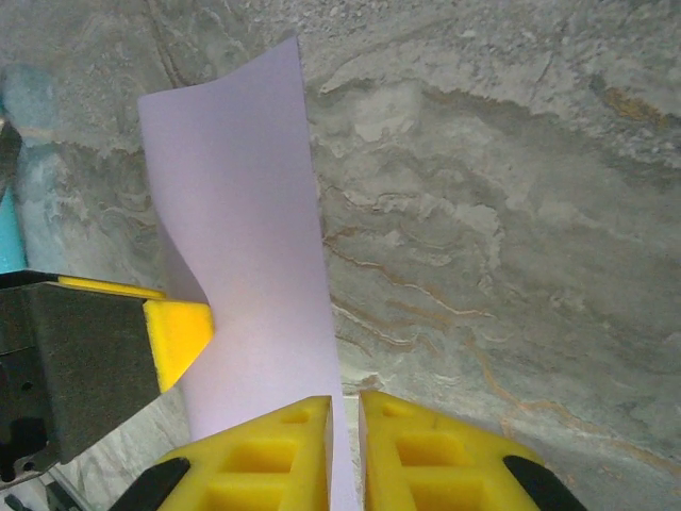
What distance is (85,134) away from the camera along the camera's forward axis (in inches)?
10.86

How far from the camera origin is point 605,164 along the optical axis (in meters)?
0.090

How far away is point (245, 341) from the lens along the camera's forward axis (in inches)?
7.40

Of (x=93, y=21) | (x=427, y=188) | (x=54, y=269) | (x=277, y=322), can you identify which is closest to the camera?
(x=427, y=188)

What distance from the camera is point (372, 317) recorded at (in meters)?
0.138

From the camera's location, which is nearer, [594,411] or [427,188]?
[594,411]

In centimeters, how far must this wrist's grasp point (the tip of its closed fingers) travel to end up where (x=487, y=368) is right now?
4.5

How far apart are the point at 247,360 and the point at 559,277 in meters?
0.137

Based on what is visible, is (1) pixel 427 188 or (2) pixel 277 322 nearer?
(1) pixel 427 188

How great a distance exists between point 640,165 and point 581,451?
69 millimetres

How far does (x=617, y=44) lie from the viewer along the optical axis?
8.6 centimetres

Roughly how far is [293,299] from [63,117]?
0.257 m

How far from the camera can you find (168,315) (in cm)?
15.8

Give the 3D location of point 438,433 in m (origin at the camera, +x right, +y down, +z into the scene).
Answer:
(0.017, 0.031, 0.071)

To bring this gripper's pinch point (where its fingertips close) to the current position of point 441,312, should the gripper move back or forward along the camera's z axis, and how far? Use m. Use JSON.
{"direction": "forward", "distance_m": 0.028}

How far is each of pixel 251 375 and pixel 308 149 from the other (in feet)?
0.344

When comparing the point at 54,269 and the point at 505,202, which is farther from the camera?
the point at 54,269

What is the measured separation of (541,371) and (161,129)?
20.1 cm

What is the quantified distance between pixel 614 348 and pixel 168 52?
0.214 m

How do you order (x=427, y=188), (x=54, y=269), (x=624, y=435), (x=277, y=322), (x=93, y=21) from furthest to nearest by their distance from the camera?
(x=54, y=269) > (x=93, y=21) > (x=277, y=322) > (x=427, y=188) > (x=624, y=435)

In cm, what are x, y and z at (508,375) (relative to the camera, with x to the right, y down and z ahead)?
(4.5, 3.2, 11.1)

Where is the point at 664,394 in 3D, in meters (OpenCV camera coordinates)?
(0.070, 0.030, 0.089)

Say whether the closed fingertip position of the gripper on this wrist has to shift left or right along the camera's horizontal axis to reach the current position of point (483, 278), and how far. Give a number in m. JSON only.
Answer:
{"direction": "right", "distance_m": 0.037}

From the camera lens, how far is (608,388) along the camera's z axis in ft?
0.314

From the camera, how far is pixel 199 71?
0.601 ft

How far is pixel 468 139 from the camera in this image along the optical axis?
0.358ft

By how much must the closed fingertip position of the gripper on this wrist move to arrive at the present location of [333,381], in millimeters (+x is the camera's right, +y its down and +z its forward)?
(-4, 11, 61)
